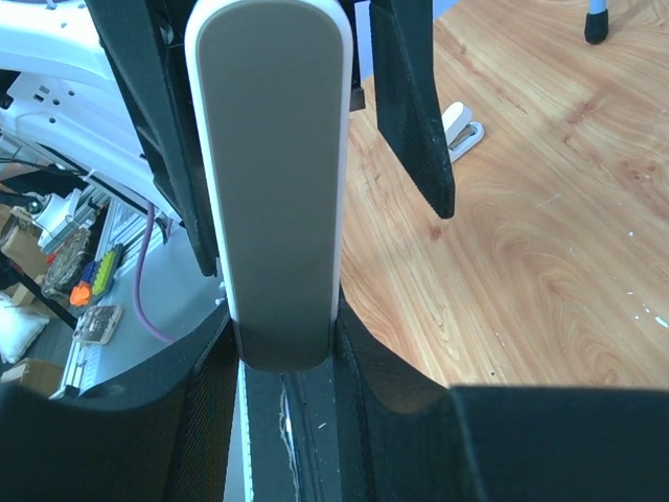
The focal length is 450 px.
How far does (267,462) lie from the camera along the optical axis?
0.427m

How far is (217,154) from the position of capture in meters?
0.081

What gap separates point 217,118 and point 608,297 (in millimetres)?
332

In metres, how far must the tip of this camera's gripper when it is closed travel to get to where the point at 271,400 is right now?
0.348

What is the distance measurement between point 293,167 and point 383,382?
1.68 inches

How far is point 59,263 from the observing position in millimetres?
1741

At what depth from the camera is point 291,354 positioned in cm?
12.6

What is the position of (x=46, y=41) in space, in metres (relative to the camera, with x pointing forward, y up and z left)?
(0.288, 0.141, 0.194)

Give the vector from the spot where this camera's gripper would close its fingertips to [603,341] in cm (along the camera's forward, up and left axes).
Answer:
(16.5, -4.2, -19.7)

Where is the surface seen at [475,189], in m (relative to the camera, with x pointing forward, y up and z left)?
(0.450, 0.060, -0.137)

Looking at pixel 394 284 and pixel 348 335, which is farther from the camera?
pixel 394 284

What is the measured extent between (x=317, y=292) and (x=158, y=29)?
0.325ft

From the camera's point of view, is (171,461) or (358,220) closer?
(171,461)

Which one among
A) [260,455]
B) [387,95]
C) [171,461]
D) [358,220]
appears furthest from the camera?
[358,220]

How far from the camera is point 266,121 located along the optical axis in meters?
0.079

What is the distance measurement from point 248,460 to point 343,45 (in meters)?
0.451

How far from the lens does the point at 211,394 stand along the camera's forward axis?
0.296 feet

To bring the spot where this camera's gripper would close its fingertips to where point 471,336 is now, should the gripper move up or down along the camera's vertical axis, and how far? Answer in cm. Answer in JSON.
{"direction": "down", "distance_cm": 5.1}

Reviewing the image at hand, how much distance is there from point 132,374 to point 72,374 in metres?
0.869

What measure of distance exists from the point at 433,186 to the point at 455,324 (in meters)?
0.266

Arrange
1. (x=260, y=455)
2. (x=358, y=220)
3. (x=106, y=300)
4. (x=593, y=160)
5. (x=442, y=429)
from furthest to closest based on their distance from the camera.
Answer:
(x=106, y=300) → (x=358, y=220) → (x=260, y=455) → (x=593, y=160) → (x=442, y=429)

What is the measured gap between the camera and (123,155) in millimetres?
435

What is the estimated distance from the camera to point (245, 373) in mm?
511

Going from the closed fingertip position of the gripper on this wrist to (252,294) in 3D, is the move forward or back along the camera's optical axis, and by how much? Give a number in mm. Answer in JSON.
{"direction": "back", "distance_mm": 40}

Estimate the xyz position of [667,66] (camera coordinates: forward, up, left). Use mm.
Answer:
(392, 155, -279)

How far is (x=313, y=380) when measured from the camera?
0.449 m

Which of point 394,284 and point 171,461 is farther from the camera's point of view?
point 394,284
